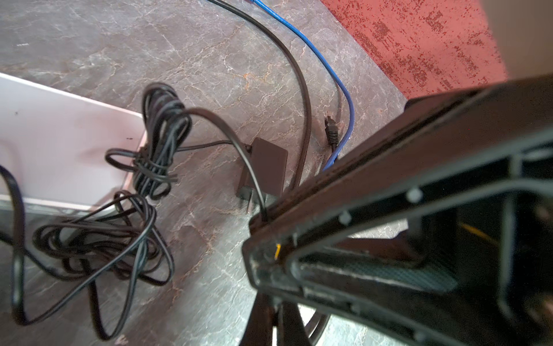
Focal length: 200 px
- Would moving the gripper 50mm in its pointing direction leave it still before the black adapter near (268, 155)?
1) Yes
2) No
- 1
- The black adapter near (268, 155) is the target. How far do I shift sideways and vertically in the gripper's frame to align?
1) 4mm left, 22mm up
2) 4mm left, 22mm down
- 1
